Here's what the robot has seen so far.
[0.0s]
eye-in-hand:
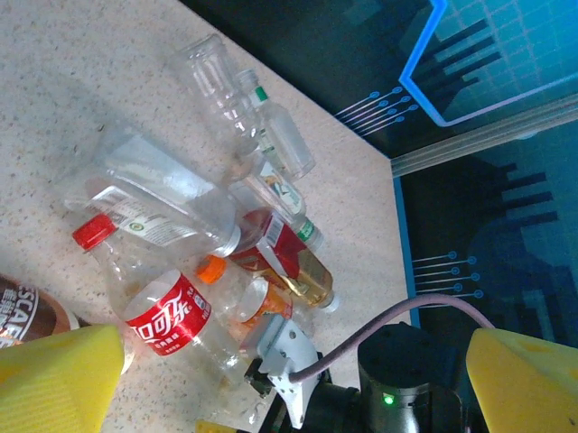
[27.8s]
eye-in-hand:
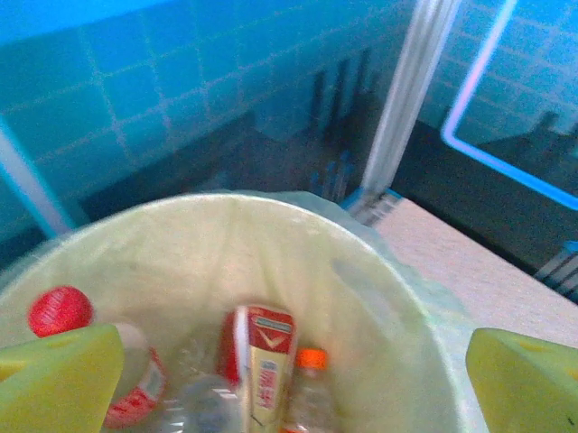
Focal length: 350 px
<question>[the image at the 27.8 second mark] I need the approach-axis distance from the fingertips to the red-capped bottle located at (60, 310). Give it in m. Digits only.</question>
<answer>0.083</answer>
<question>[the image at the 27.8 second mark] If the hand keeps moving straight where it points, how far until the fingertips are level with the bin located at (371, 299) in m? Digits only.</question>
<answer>0.132</answer>
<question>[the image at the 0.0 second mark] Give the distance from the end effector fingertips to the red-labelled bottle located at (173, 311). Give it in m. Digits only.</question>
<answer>0.225</answer>
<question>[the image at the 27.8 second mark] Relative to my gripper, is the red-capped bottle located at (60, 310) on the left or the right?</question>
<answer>left</answer>
